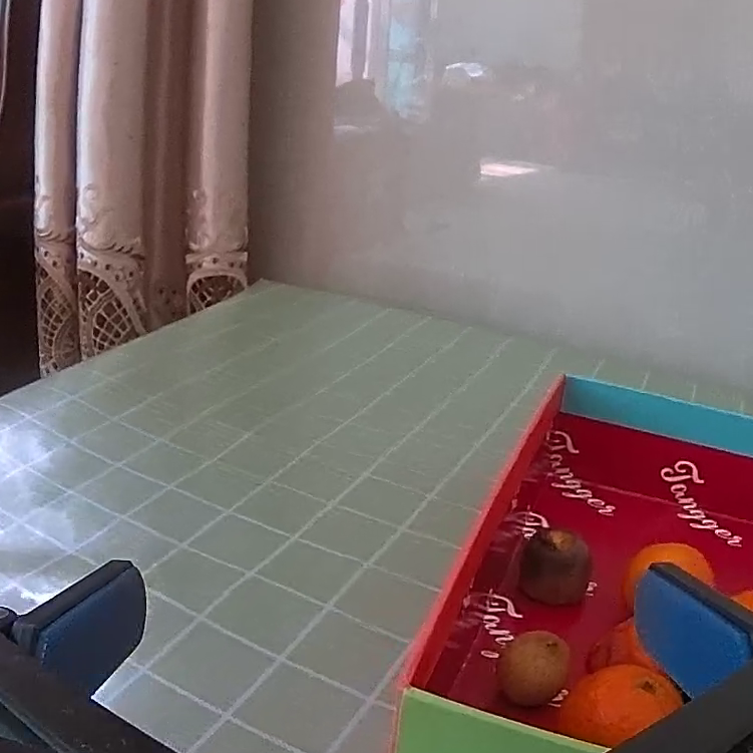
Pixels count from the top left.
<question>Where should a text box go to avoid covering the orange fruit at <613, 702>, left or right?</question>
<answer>Left</answer>
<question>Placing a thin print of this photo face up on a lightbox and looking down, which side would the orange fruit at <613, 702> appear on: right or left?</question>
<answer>Right</answer>
